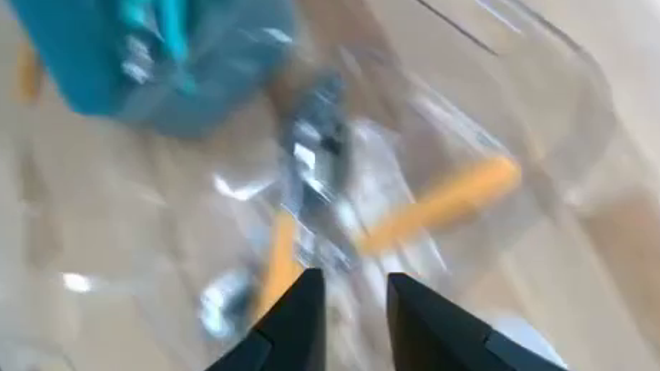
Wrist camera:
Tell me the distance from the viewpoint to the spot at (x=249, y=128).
I'd say 31.0 centimetres.
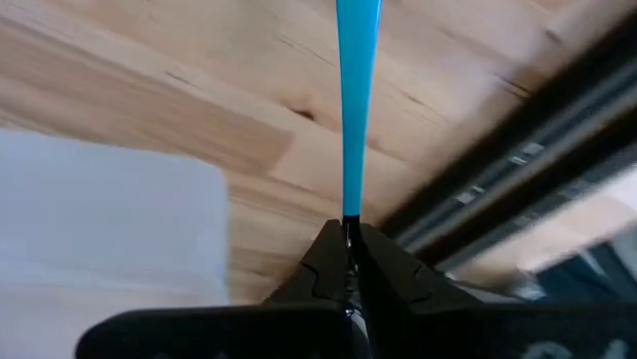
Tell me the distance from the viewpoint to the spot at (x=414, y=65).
I'd say 14.3 centimetres.
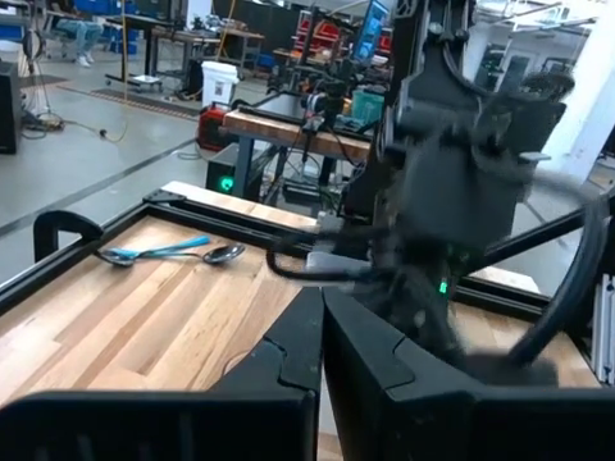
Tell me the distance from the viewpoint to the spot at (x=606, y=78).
I'd say 437.0 centimetres.
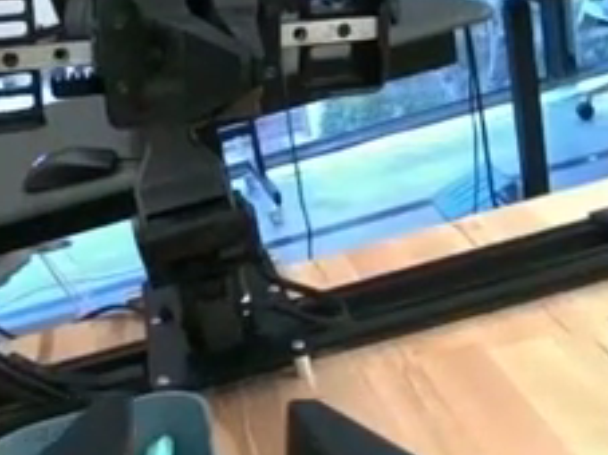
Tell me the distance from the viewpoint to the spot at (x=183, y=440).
I'd say 52.7 centimetres.
